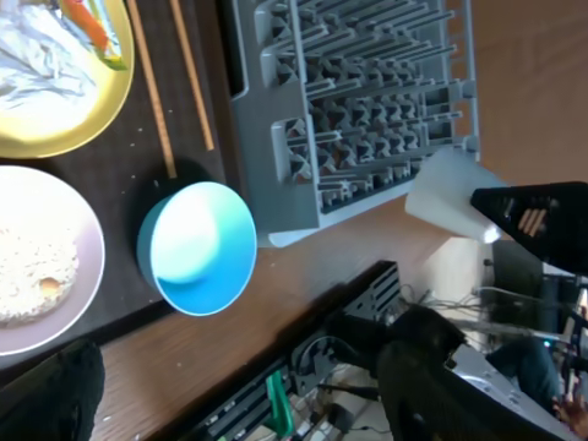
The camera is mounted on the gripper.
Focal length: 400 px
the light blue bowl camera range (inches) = 16
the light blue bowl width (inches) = 5
